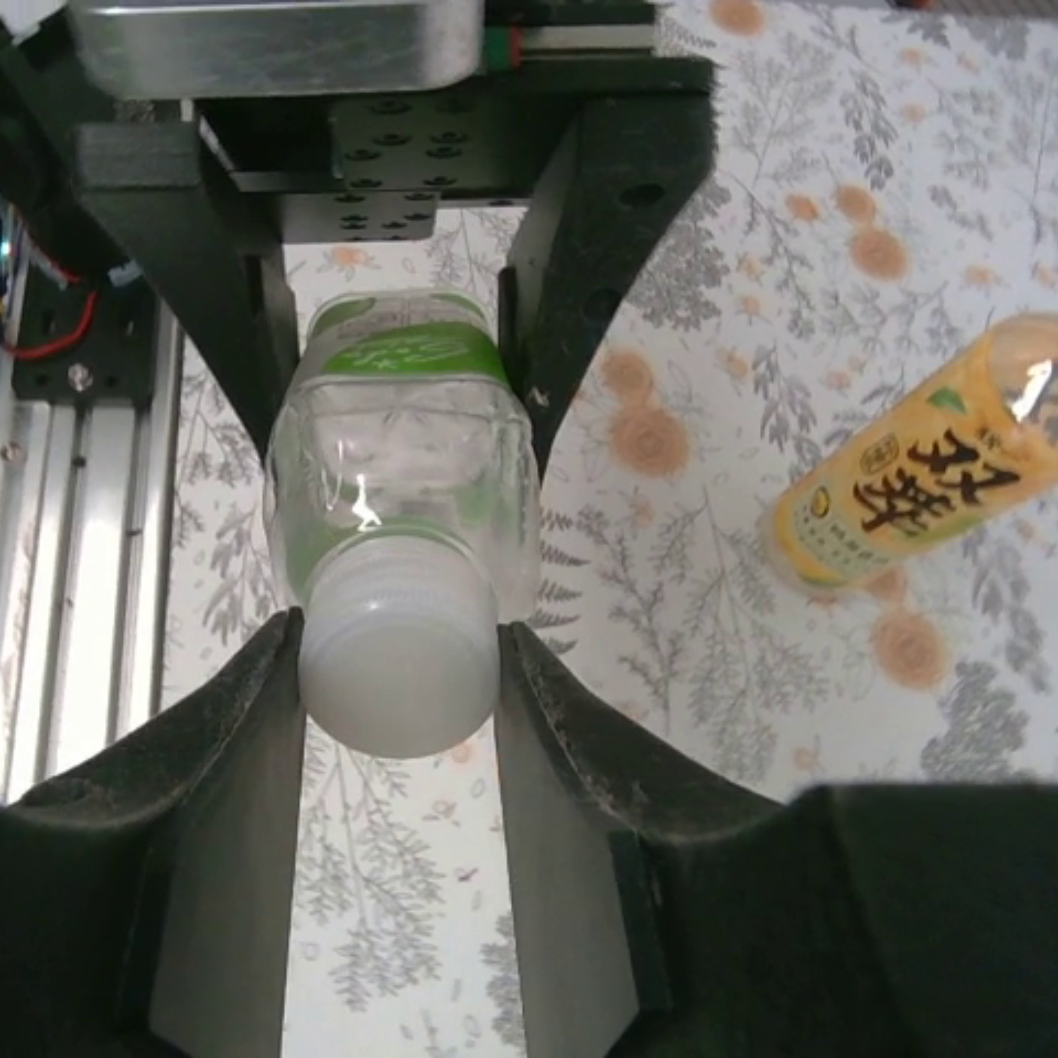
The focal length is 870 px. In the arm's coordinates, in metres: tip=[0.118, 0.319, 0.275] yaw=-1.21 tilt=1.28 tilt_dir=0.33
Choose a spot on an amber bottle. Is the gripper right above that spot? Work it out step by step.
Amber bottle: pixel (940, 477)
Spot straight below the gripper: (404, 636)
Gap right in the picture: about 0.223 m
Gap up in the picture: about 0.112 m
Picture right, in the arm's axes = (cos(yaw), sin(yaw)) = (cos(-1.21), sin(-1.21)) = (0.353, -0.936)
Picture up, in the arm's axes = (-sin(yaw), cos(yaw)) = (0.936, 0.353)
Move = gap right * picture right + gap up * picture up = 0.223 * (0.353, -0.936) + 0.112 * (0.936, 0.353) = (0.184, -0.169) m
Target = tip + move = (0.118, 0.319) + (0.184, -0.169) = (0.302, 0.150) m
Length of the move = sqrt(0.184^2 + (-0.169)^2) = 0.250 m
Lined up (within 0.02 m)? 0.250 >= 0.02, so no
